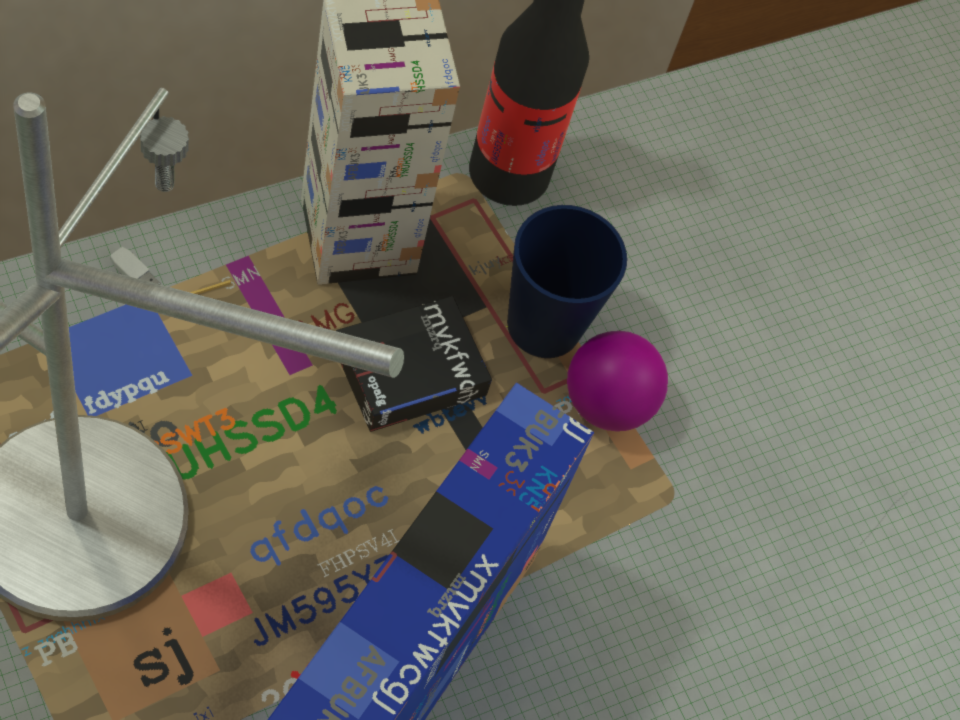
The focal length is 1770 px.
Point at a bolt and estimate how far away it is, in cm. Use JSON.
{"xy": [164, 148], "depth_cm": 88.1}
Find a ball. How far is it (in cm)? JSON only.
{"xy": [617, 381], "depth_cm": 114.1}
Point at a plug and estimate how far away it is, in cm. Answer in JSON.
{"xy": [131, 265], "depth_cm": 119.0}
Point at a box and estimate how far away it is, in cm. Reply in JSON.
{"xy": [376, 136], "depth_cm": 107.0}
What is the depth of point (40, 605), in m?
1.063
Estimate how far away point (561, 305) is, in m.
1.131
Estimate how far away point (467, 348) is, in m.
1.179
